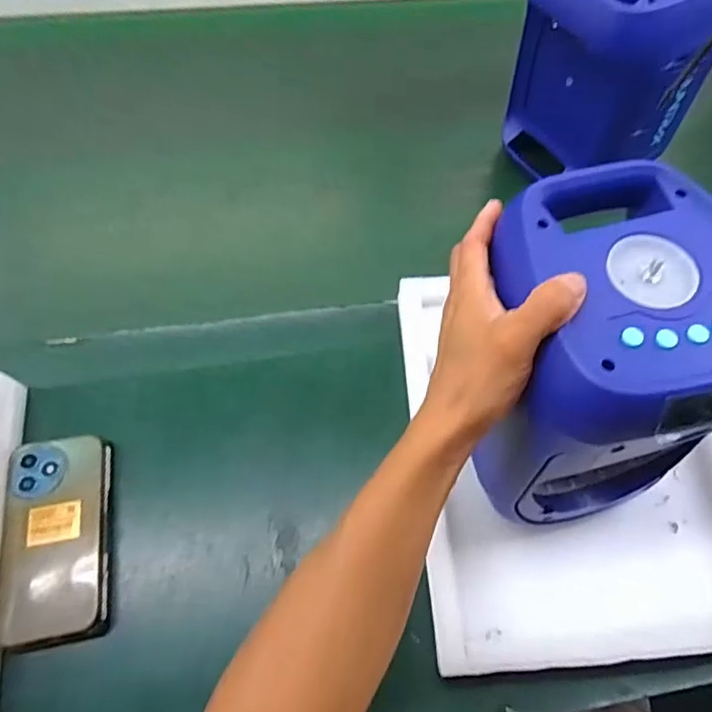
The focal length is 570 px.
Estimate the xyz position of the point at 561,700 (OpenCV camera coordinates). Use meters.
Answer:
(0.172, 0.287, 0.456)

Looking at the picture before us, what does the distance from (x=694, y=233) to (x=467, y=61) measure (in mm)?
660

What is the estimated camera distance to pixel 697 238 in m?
0.323

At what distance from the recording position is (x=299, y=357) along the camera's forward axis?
579 mm

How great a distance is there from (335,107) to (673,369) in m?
0.746

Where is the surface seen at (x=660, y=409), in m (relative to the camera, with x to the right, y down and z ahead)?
(0.155, 0.027, 0.274)

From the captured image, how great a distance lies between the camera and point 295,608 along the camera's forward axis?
0.305 m

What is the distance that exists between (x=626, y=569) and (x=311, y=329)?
370 mm

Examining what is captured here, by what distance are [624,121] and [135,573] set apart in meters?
0.637

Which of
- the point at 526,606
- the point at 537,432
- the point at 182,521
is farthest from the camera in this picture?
the point at 182,521

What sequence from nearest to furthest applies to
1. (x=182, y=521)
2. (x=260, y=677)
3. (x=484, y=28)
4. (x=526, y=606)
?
(x=260, y=677), (x=526, y=606), (x=182, y=521), (x=484, y=28)

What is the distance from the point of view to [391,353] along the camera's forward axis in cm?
57.0

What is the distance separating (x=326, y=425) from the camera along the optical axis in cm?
55.1

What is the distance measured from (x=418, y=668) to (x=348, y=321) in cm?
32.4

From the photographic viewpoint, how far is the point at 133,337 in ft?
1.965

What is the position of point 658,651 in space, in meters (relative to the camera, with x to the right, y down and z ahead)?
(0.250, 0.244, 0.443)

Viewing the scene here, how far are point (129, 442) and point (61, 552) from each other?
4.06 inches

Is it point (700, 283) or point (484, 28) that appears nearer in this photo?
point (700, 283)

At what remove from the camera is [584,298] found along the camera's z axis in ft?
0.983

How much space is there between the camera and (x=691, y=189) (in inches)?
13.52

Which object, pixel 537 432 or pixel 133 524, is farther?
pixel 133 524

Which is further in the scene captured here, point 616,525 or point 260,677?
point 616,525

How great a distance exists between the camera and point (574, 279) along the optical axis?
29.6cm
